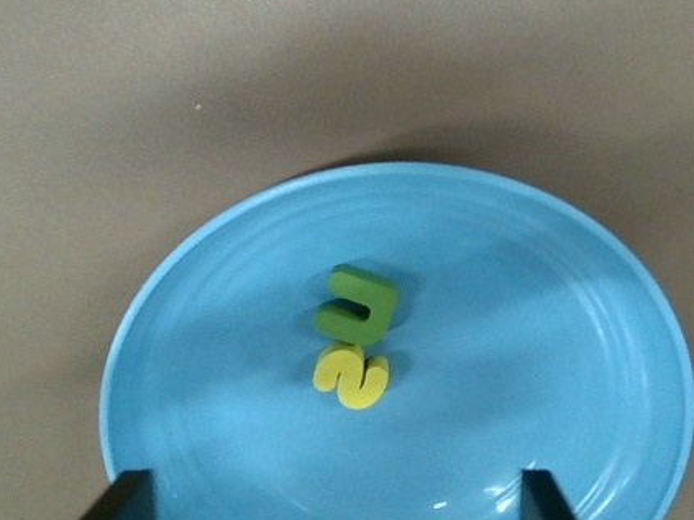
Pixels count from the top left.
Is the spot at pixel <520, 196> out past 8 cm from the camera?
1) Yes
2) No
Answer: 1)
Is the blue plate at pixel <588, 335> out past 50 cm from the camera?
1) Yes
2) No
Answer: 2)
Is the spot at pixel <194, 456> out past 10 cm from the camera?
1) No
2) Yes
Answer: 2)
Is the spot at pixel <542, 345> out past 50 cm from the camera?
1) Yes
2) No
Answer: 2)
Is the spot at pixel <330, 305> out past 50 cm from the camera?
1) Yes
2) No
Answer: 2)
